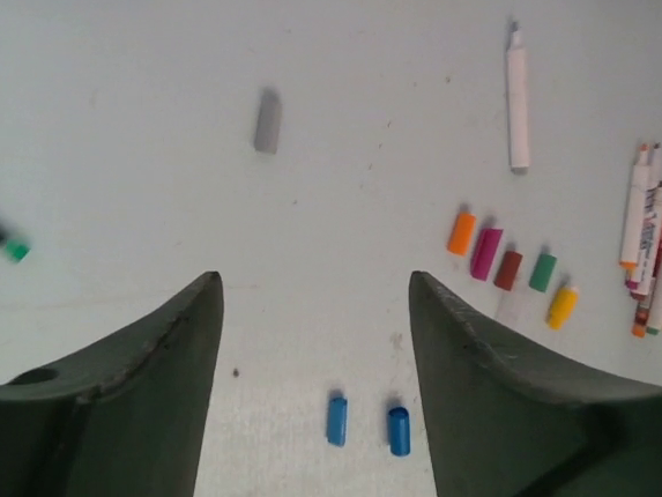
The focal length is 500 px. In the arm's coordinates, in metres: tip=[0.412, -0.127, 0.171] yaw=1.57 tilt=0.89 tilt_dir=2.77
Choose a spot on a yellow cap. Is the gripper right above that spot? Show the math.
Yellow cap: at (564, 302)
Going straight down, the gripper lands at: (211, 233)
Offset right in the picture ≈ 0.288 m
Offset up in the picture ≈ -0.070 m
Picture right, in the arm's axes = (cos(yaw), sin(yaw)) = (cos(1.57), sin(1.57)) = (0.001, 1.000)
Picture up, in the arm's axes = (-sin(yaw), cos(yaw)) = (-1.000, 0.001)
Move = offset right · picture right + offset up · picture up = 0.288 · (0.001, 1.000) + (-0.070) · (-1.000, 0.001) = (0.070, 0.288) m
Target = tip + move = (0.412, -0.127) + (0.070, 0.288) = (0.482, 0.161) m
Length of the move = √(0.070² + 0.288²) = 0.296 m
Lined up (within 0.02 m)? 0.296 ≥ 0.02, so no
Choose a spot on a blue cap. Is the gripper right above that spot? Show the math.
Blue cap: at (398, 414)
Going straight down, the gripper lands at: (211, 233)
Offset right in the picture ≈ 0.130 m
Offset up in the picture ≈ -0.137 m
Picture right, in the arm's axes = (cos(yaw), sin(yaw)) = (cos(1.57), sin(1.57)) = (0.001, 1.000)
Picture up, in the arm's axes = (-sin(yaw), cos(yaw)) = (-1.000, 0.001)
Move = offset right · picture right + offset up · picture up = 0.130 · (0.001, 1.000) + (-0.137) · (-1.000, 0.001) = (0.137, 0.130) m
Target = tip + move = (0.412, -0.127) + (0.137, 0.130) = (0.549, 0.003) m
Length of the move = √(0.137² + 0.130²) = 0.189 m
Lined up (within 0.02 m)? 0.189 ≥ 0.02, so no
